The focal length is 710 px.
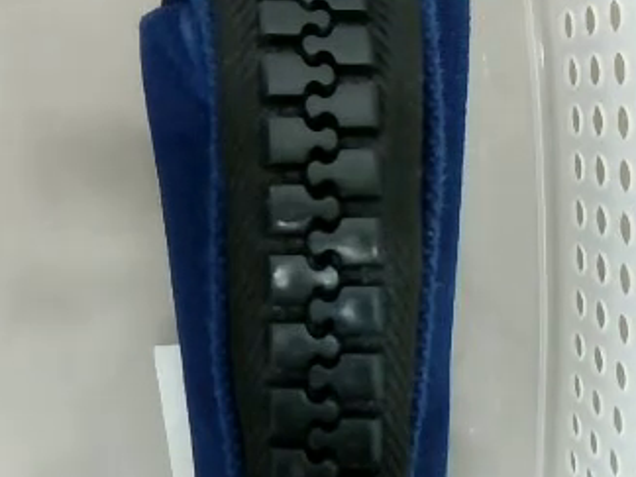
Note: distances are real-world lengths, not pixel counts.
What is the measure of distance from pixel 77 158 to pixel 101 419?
7.4 centimetres

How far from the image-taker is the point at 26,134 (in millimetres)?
175

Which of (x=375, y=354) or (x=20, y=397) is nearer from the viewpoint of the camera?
(x=375, y=354)

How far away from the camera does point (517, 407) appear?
200 mm

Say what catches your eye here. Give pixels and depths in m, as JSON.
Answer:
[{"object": "pouch", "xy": [320, 211], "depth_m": 0.079}]

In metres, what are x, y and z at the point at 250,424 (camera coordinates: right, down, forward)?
(-0.008, 0.022, 0.082)

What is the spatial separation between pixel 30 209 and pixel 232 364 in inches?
4.60

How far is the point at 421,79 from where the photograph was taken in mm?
86

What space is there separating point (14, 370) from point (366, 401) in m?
0.14

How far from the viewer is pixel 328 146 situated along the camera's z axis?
0.08 meters

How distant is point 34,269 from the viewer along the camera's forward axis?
18.2 cm

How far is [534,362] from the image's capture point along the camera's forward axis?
0.20 metres

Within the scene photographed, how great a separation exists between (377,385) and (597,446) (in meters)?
0.13

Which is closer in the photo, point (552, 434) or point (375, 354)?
point (375, 354)

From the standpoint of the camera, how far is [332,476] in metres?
0.08

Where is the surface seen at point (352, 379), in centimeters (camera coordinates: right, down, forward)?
(0.4, 1.6, 8.0)

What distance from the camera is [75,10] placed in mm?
171

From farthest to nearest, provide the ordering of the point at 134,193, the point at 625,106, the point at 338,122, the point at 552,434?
the point at 552,434
the point at 134,193
the point at 625,106
the point at 338,122
